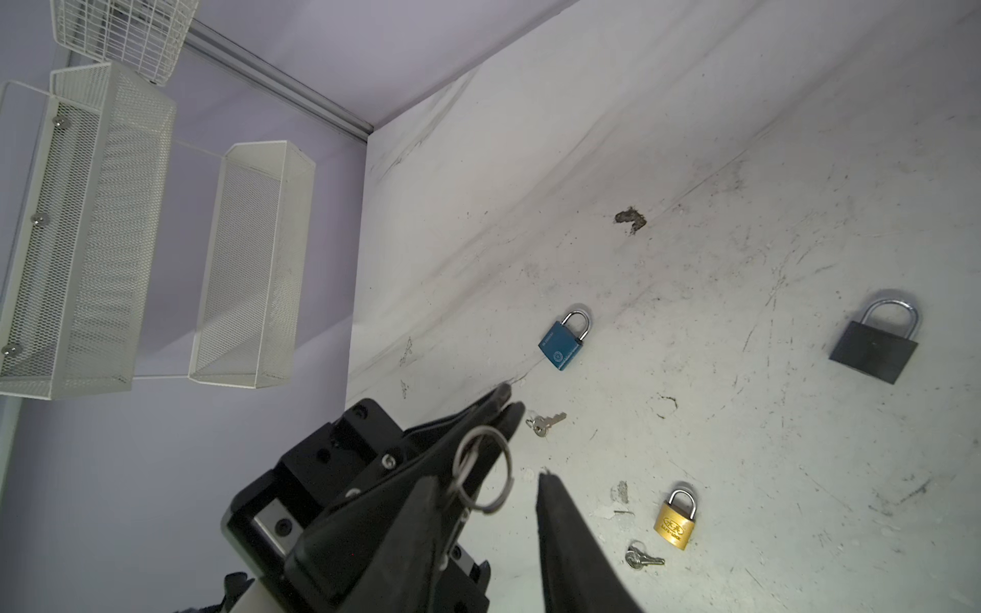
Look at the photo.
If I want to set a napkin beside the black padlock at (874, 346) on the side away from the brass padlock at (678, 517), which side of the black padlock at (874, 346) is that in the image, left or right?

Right.

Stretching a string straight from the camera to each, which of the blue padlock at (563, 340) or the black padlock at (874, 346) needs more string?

The blue padlock.

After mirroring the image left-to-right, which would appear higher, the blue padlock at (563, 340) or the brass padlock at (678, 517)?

The blue padlock.

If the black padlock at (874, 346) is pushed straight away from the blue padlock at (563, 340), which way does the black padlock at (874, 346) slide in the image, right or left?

Right.

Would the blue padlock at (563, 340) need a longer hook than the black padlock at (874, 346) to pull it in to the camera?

Yes.

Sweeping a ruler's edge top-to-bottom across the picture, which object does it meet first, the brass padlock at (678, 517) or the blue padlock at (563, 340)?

The blue padlock.

